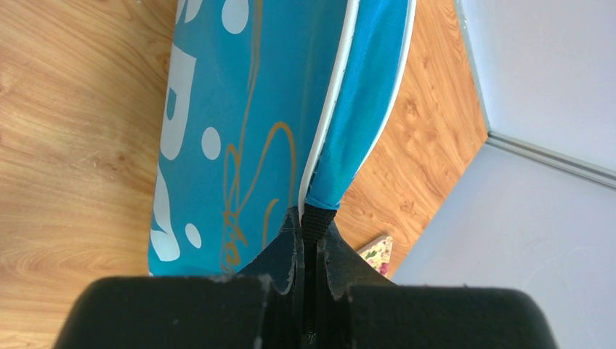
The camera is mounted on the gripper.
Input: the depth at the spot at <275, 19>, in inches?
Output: Around 5.8 inches.
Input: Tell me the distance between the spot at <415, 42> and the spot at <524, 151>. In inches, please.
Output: Straight line: 20.0 inches.
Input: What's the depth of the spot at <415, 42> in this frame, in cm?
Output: About 45.7 centimetres from the camera.
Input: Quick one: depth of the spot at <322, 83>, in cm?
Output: Depth: 11.7 centimetres.
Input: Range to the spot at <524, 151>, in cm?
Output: Its depth is about 77.3 centimetres.
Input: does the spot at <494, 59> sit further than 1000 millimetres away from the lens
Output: No
